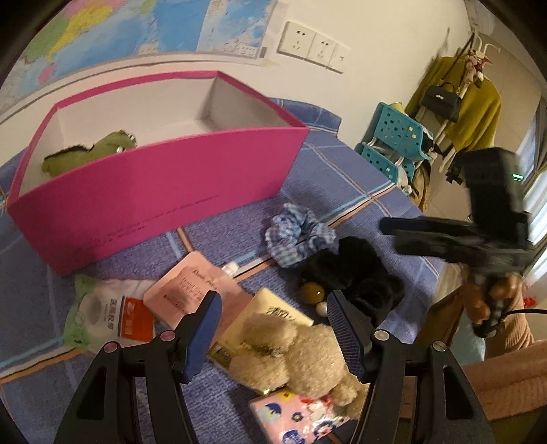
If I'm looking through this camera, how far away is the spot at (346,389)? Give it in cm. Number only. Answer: 10.8
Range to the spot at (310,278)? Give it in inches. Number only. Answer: 7.2
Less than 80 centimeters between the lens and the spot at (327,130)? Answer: yes
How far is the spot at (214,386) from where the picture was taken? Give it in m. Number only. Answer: 0.126
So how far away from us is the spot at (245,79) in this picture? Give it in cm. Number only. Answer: 34.5
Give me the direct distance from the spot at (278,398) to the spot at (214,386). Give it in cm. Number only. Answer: 5.0
